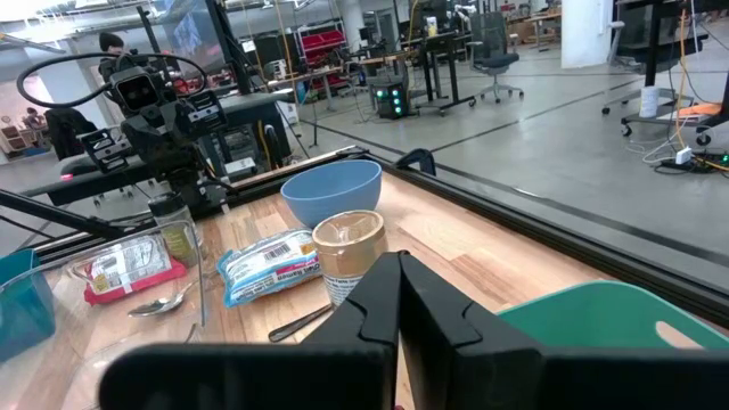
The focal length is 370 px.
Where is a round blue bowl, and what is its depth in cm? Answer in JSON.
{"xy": [330, 182], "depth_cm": 60.6}
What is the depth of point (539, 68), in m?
5.874
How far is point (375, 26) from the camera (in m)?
5.032
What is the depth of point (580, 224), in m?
2.072
